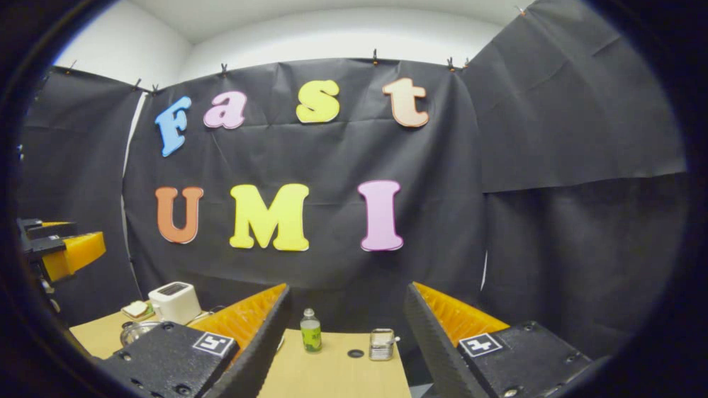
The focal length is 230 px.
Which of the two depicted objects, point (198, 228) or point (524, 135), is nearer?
point (524, 135)

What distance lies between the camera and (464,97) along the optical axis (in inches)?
37.48

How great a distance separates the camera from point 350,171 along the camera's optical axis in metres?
0.934

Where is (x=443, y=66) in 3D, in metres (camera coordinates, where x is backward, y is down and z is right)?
(-0.981, -0.828, 0.497)

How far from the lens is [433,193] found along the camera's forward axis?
0.928 meters

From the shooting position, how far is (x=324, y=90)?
0.967 meters

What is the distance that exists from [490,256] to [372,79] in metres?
1.085

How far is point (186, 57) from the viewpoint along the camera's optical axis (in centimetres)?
95.5

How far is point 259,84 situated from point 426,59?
915 mm

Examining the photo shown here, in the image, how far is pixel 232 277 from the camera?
834 mm

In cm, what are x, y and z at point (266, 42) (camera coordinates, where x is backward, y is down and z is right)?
(-100.3, -110.3, -53.2)

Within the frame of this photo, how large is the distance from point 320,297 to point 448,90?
1.245 metres

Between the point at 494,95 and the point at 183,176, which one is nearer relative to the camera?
the point at 494,95

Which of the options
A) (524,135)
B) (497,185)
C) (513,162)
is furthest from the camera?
(497,185)

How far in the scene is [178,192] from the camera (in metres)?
0.845

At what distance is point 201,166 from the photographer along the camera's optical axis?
873 mm

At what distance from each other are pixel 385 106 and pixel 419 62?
412mm

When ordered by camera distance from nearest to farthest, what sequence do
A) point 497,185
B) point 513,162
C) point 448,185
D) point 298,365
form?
point 298,365, point 513,162, point 497,185, point 448,185

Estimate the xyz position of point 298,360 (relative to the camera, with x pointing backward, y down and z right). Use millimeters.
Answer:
(-538, 586, -173)

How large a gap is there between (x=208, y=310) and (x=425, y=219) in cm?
110.9

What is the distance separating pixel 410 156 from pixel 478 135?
374 mm

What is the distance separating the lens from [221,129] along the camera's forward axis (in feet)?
2.975

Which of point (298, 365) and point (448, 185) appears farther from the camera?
point (448, 185)
